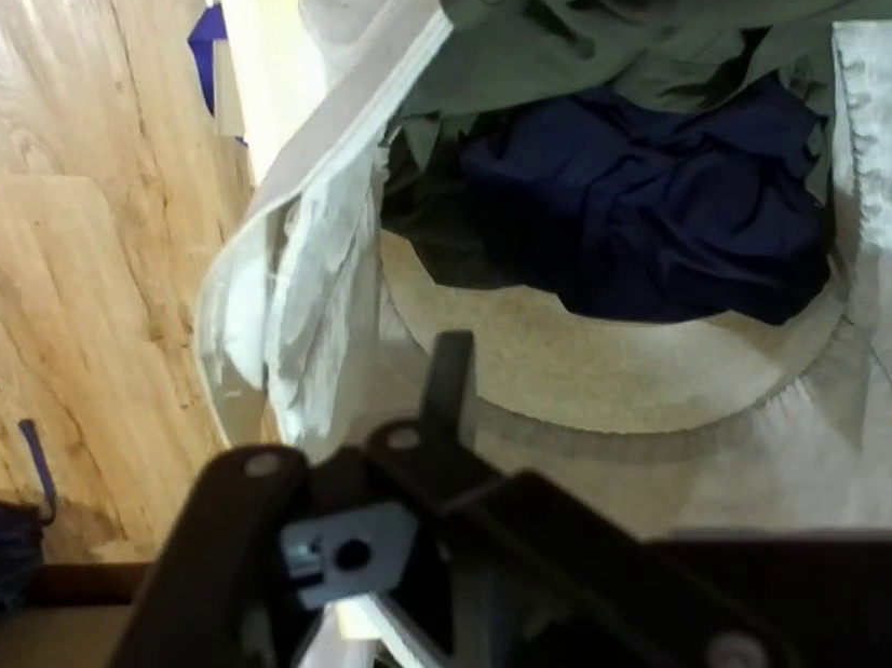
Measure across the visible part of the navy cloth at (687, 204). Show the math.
Physical span ≈ 23.2 cm
Opposite edges: (469, 218), (811, 197)
Apparent span = √((811 − 469)² + (218 − 197)²) = 343 px
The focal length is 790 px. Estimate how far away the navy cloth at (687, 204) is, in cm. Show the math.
Distance = focal length × physical span / apparent span = 790 × 23.2 / 343 = 53.4 cm
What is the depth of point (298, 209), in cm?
22.4
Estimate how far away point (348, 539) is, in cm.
11.3
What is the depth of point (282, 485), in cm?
10.4
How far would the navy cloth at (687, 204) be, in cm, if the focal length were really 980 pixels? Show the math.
Distance = focal length × physical span / apparent span = 980 × 23.2 / 343 = 66.3 cm
